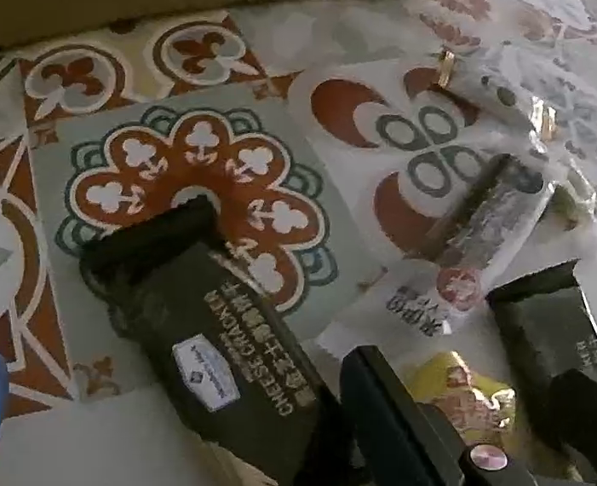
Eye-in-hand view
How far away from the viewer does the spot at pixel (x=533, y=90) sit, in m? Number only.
0.225
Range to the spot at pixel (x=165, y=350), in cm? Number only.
12.1
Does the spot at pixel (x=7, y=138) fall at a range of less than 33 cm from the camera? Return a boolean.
True
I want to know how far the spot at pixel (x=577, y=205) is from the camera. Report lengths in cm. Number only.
17.7
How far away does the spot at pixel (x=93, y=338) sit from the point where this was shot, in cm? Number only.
12.8
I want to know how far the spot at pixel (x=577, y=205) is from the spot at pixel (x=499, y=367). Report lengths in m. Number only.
0.074
